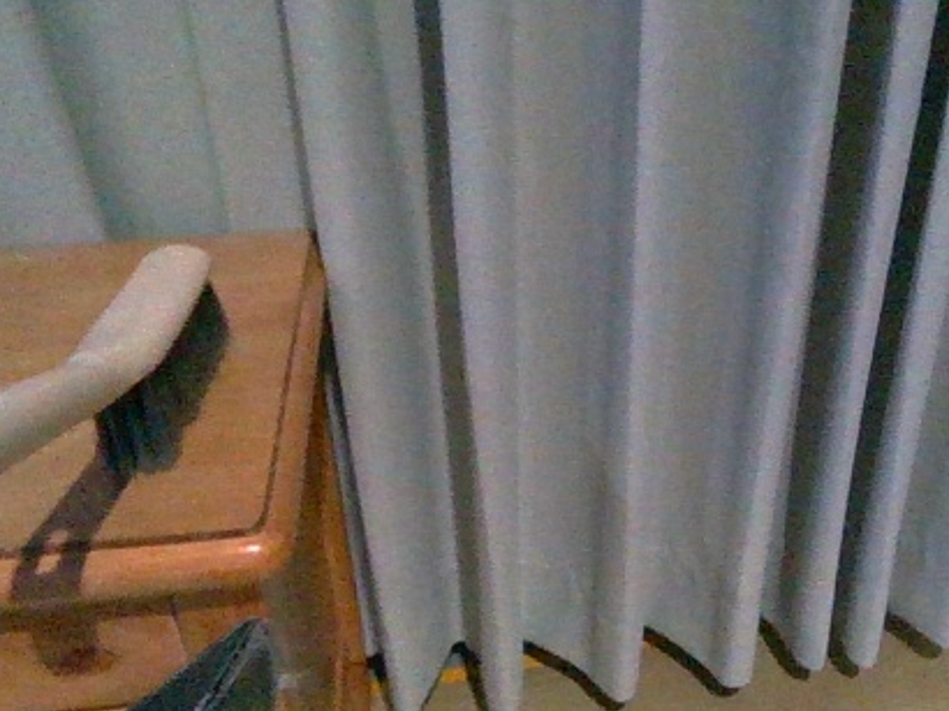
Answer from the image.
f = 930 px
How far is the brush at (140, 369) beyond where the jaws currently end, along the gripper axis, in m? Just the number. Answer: 0.310
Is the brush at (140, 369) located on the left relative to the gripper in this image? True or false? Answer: true
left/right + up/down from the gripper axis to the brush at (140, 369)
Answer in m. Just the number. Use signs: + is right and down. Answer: [-0.208, 0.111]
